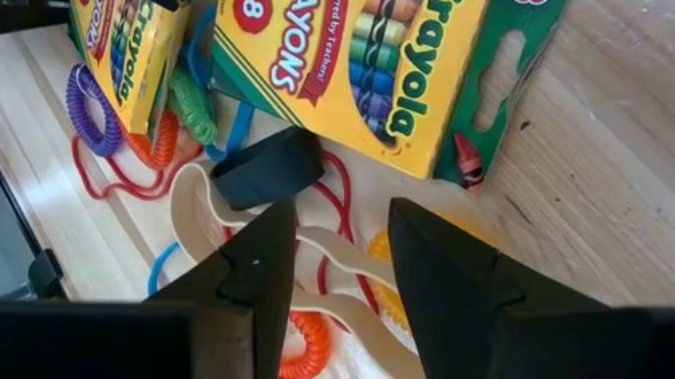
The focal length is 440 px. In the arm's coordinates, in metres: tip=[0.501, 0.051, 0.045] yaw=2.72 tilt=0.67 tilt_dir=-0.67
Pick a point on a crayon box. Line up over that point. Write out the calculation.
Crayon box: at (356, 46)
Spot straight below the gripper: (407, 178)
Offset right in the image ≈ -0.018 m
Offset up in the image ≈ 0.041 m
Image right, in the arm's axes = (cos(yaw), sin(yaw)) = (cos(2.72), sin(2.72)) = (-0.912, 0.409)
Image up, in the arm's axes = (-sin(yaw), cos(yaw)) = (-0.409, -0.912)
Move = offset right × image right + offset up × image up = -0.018 × (-0.912, 0.409) + 0.041 × (-0.409, -0.912) = (0.000, -0.045) m
New position = tip + move = (0.501, 0.051) + (0.000, -0.045) = (0.501, 0.006) m
Distance to move = √(0.000² + (-0.045)²) = 0.045 m
Lined up already (within 0.02 m)? 0.045 ≥ 0.02, so no
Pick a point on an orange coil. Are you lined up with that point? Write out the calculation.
Orange coil: at (157, 158)
Spot straight below the gripper: (407, 178)
Offset right in the image ≈ -0.135 m
Offset up in the image ≈ -0.014 m, after correcting for the viewing angle (in raw pixels, the point is above the landing spot)
Image right, in the arm's axes = (cos(yaw), sin(yaw)) = (cos(2.72), sin(2.72)) = (-0.912, 0.409)
Image up, in the arm's axes = (-sin(yaw), cos(yaw)) = (-0.409, -0.912)
Move = offset right × image right + offset up × image up = -0.135 × (-0.912, 0.409) + (-0.014) × (-0.409, -0.912) = (0.129, -0.042) m
New position = tip + move = (0.501, 0.051) + (0.129, -0.042) = (0.630, 0.009) m
Distance to move = √(0.129² + (-0.042)²) = 0.136 m
Lined up (within 0.02 m)? 0.136 ≥ 0.02, so no
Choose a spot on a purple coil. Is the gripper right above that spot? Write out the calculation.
Purple coil: at (103, 143)
Spot straight below the gripper: (407, 178)
Offset right in the image ≈ -0.190 m
Offset up in the image ≈ -0.015 m, after correcting for the viewing angle (in raw pixels, the point is above the landing spot)
Image right, in the arm's axes = (cos(yaw), sin(yaw)) = (cos(2.72), sin(2.72)) = (-0.912, 0.409)
Image up, in the arm's axes = (-sin(yaw), cos(yaw)) = (-0.409, -0.912)
Move = offset right × image right + offset up × image up = -0.190 × (-0.912, 0.409) + (-0.015) × (-0.409, -0.912) = (0.179, -0.064) m
New position = tip + move = (0.501, 0.051) + (0.179, -0.064) = (0.680, -0.013) m
Distance to move = √(0.179² + (-0.064)²) = 0.190 m
Lined up (within 0.02 m)? 0.190 ≥ 0.02, so no
